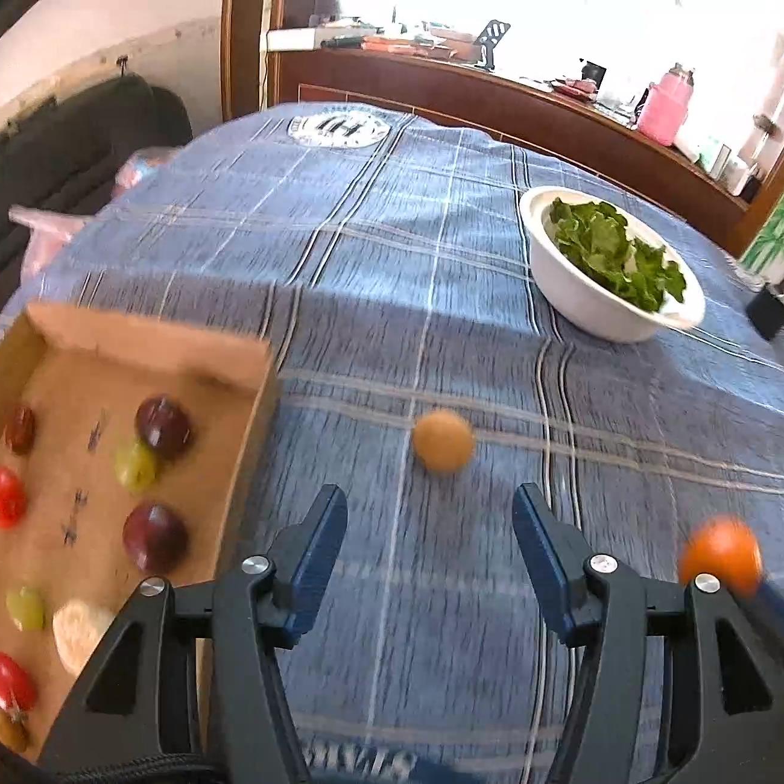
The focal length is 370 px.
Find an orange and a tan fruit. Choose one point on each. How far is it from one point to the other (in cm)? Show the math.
Orange: pixel (723, 548), depth ≈ 8.6 cm
Tan fruit: pixel (441, 433), depth ≈ 15.7 cm
Difference in the image plane ≈ 9.8 cm
Depth difference = 15.7 − 8.6 = 7.1 cm
Total distance = √(difference in the image plane² + depth difference²) = √(9.8² + 7.1²) = 12.1 cm
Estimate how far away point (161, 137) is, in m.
0.648
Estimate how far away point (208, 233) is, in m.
0.229
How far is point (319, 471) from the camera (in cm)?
15.6
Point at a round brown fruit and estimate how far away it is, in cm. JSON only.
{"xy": [153, 532], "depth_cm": 10.6}
